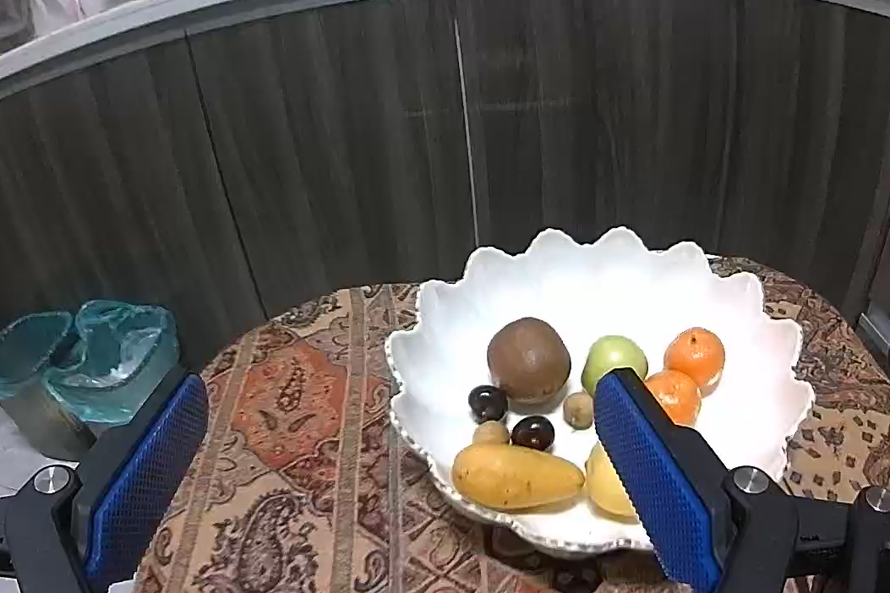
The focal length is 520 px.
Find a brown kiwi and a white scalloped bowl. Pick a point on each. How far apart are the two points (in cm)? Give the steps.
Brown kiwi: pixel (527, 360), depth ≈ 32.8 cm
White scalloped bowl: pixel (728, 299), depth ≈ 33.6 cm
Offset across the image ≈ 16.9 cm
Depth offset = 33.6 - 32.8 = 0.8 cm
Straight-line distance = √(offset across the image² + depth offset²) = √(16.9² + 0.8²) = 16.9 cm
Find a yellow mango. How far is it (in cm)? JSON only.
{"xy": [517, 476], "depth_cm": 24.7}
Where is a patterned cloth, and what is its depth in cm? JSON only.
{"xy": [323, 502], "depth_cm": 30.0}
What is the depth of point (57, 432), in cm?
87.5
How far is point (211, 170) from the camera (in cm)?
80.5
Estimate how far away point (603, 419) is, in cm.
10.4
